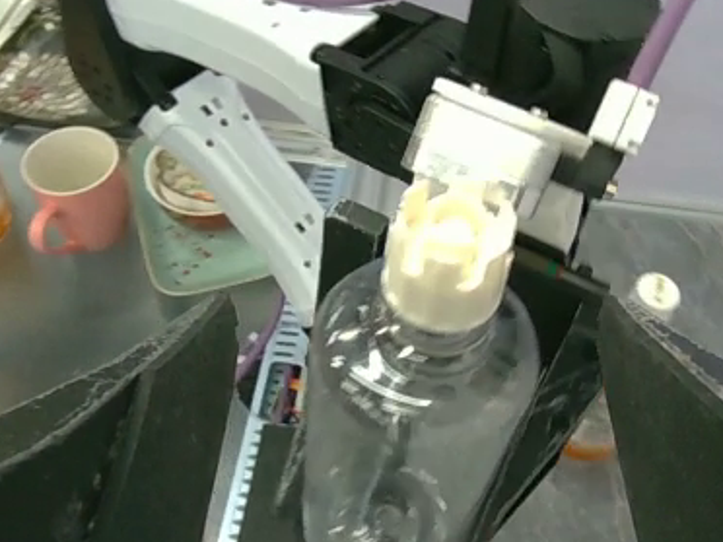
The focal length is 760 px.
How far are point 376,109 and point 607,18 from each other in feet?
0.39

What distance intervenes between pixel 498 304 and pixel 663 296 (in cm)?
32.0

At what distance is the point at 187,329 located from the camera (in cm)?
12.9

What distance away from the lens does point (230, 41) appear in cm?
41.5

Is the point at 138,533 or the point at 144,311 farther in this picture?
the point at 144,311

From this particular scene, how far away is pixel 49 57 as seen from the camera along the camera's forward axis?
0.91 metres

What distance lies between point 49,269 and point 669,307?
1.874 feet

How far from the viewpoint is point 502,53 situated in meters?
0.30

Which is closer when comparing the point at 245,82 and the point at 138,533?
the point at 138,533

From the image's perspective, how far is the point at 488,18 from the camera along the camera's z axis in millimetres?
290

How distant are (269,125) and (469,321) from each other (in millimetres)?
705

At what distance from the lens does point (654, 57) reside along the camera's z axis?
8.34 inches

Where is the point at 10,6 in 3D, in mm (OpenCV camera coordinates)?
(-440, -333, 968)

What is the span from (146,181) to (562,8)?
0.53 meters

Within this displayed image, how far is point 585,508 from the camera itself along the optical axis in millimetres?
631

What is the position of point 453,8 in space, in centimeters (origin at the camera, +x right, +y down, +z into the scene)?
(9.0, -25.4, 71.6)

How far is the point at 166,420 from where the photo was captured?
0.369 ft

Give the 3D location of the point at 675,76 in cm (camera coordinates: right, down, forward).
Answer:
(32.1, -19.8, 73.9)

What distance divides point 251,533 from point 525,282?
1.435ft

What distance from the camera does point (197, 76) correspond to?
52.6 centimetres

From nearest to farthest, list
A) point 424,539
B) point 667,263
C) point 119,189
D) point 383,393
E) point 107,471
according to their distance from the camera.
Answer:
point 107,471 < point 383,393 < point 424,539 < point 119,189 < point 667,263

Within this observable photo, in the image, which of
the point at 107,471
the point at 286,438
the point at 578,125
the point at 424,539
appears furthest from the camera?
the point at 286,438

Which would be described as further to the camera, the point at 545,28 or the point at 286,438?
the point at 286,438
